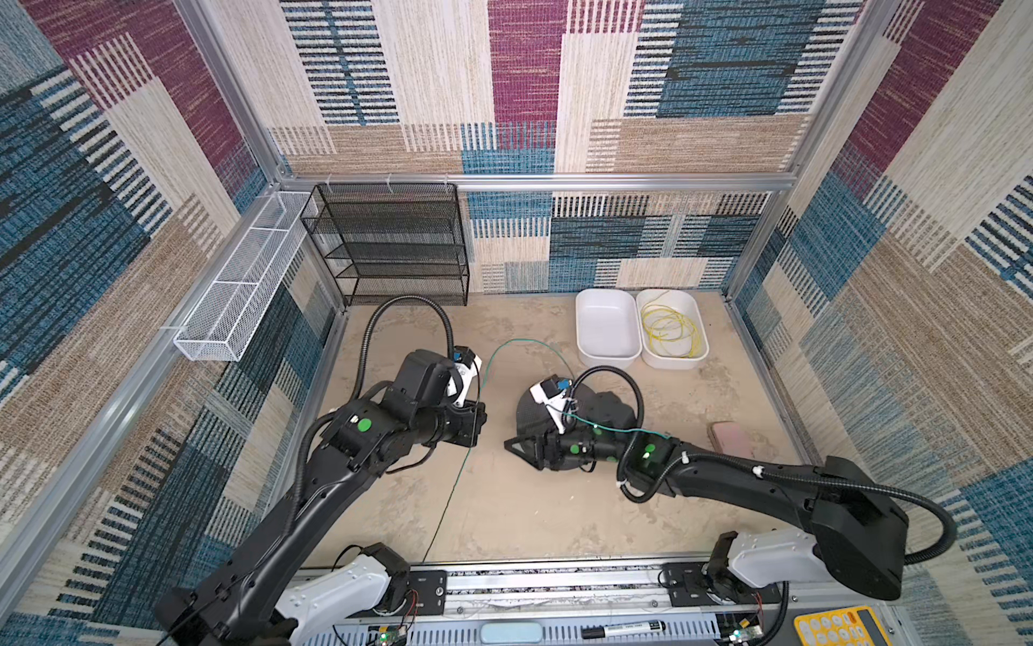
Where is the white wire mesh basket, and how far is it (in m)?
(212, 331), 0.703 m
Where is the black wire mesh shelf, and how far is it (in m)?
(381, 244), 1.127 m
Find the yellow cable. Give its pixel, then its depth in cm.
(671, 333), 113.8 cm
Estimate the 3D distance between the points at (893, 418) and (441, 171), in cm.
103.7
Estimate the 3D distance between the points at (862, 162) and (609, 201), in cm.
50.9
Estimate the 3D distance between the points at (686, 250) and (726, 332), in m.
0.263
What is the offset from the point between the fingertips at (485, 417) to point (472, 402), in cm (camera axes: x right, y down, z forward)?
-1.1, -4.1, -9.3
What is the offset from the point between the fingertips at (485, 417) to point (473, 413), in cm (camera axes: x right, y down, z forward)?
-0.8, -2.7, -10.5
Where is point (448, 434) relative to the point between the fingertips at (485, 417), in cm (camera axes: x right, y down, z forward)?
-4.3, 0.1, -11.9
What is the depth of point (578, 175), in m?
0.985
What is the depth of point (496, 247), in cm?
115.1
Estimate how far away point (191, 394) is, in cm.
70.0
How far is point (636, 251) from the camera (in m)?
1.180
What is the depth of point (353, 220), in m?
1.069
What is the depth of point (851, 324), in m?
0.827
